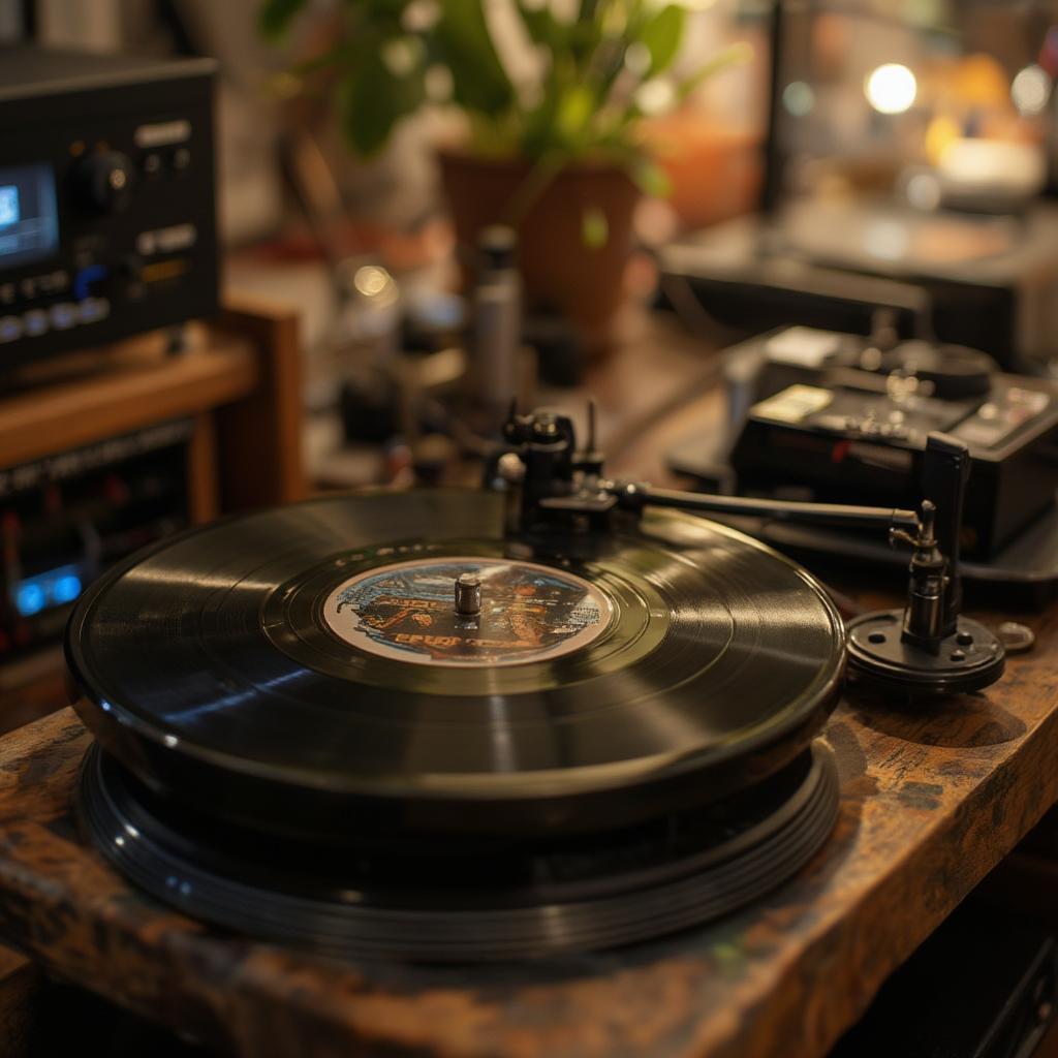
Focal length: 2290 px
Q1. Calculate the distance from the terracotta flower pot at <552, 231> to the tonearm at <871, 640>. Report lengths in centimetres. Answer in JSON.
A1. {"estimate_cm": 65.7}

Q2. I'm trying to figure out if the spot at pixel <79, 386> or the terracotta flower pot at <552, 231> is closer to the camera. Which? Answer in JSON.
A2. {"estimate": "spot at pixel <79, 386>"}

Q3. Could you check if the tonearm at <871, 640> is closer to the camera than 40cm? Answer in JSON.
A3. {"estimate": false}

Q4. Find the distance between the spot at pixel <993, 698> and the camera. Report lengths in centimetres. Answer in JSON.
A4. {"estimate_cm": 94.0}

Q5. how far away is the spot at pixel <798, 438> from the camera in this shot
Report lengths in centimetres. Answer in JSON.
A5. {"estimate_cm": 105.8}

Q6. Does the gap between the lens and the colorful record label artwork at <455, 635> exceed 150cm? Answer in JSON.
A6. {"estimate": false}

